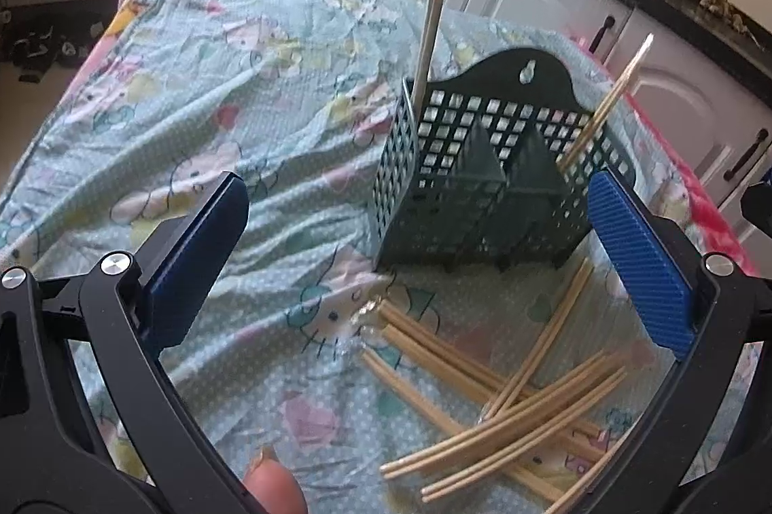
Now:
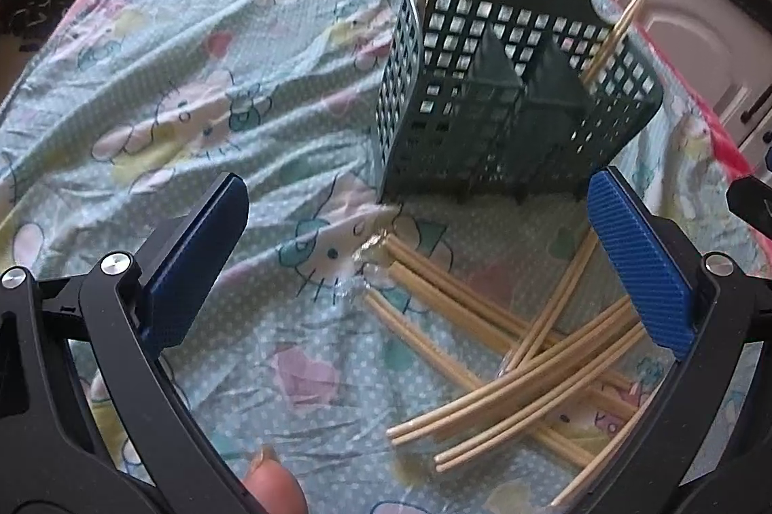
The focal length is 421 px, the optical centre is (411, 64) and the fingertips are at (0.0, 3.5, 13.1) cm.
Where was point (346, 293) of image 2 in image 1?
[345, 351]
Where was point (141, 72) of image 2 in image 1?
[156, 142]
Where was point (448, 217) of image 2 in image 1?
[437, 286]
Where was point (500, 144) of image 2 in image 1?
[485, 223]
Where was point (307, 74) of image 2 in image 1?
[310, 151]
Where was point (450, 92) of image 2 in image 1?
[440, 185]
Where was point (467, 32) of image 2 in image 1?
[458, 123]
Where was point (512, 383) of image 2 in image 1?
[492, 429]
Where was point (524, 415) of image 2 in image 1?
[502, 456]
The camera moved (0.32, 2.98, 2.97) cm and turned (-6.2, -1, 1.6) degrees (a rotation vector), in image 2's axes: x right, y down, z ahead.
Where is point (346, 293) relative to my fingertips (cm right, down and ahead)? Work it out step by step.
Same point in image 1: (345, 351)
Lens distortion: too large to triangulate
Depth by eye ≈ 20.6 cm
Right of the camera ≈ -3.6 cm
Down from the camera ≈ 12.7 cm
From the fingertips = (right, down, depth) − fingertips = (-3.6, 12.7, 20.6) − (0.0, 3.5, 13.1) = (-3.6, 9.2, 7.5) cm
Is that point where the fingertips would close? no
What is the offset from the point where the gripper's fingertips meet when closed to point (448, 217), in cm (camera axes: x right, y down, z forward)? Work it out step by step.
Same point in image 1: (437, 286)
Lens distortion: too large to triangulate
Depth by eye ≈ 26.4 cm
Right of the camera ≈ 2.4 cm
Down from the camera ≈ 10.1 cm
From the fingertips = (right, down, depth) − fingertips = (2.4, 10.1, 26.4) − (0.0, 3.5, 13.1) = (2.4, 6.6, 13.3) cm
Is that point where the fingertips would close? no
